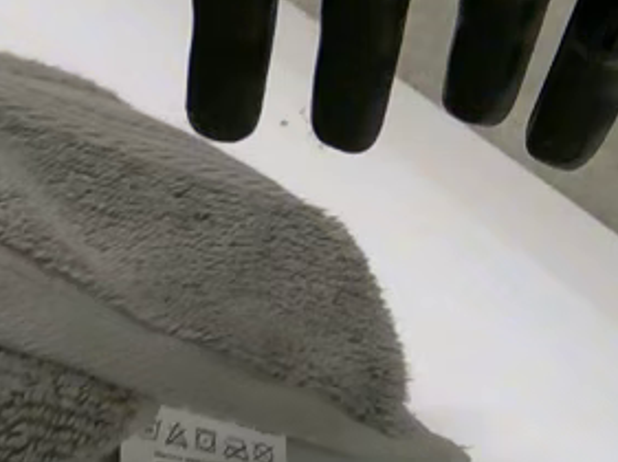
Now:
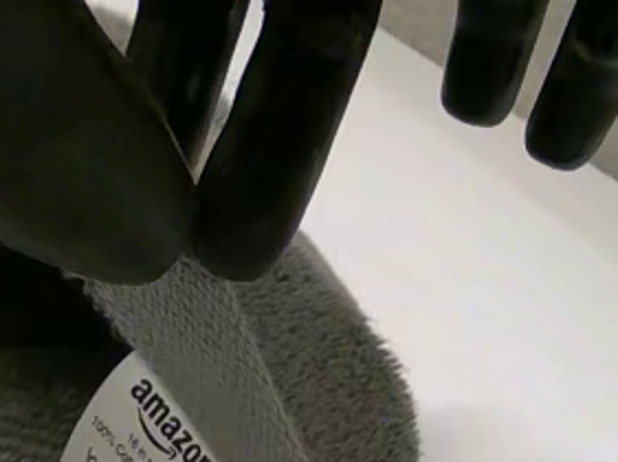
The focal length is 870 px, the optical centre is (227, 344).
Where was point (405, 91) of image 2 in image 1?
[397, 131]
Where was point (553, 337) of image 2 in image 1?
[565, 431]
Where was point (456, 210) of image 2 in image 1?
[454, 272]
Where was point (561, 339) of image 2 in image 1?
[574, 434]
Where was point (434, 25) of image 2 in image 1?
[428, 60]
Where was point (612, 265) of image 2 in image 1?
out of view
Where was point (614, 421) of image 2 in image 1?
out of view
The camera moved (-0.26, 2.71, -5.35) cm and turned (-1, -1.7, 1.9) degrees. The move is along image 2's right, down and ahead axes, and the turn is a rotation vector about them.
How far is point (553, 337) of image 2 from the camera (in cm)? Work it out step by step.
Same point in image 1: (565, 431)
Lens distortion: small
Without the rotation = (565, 431) rotated by (1, 1.7, -1.9) degrees = (597, 405)
Parallax in y = 405 − 337 = 68 px
Pixels from centre = 405 − 344 = 61 px
Depth = (focal length × move down − pixels from centre × move ahead) ÷ parallax = (870 × 2.71 − 61 × (-5.35)) ÷ 68 = (2357.7 − (-326.35)) ÷ 68 = 2684.05 ÷ 68 = 39.5 cm
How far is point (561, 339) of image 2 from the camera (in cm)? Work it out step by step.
Same point in image 1: (574, 434)
Lens distortion: small
Without the rotation = (574, 434) rotated by (1, 1.7, -1.9) degrees = (606, 408)
Parallax in y = 408 − 339 = 69 px
Pixels from centre = 408 − 344 = 64 px
Depth = (focal length × move down − pixels from centre × move ahead) ÷ parallax = (870 × 2.71 − 64 × (-5.35)) ÷ 69 = (2357.7 − (-342.4)) ÷ 69 = 2700.1 ÷ 69 = 39.1 cm
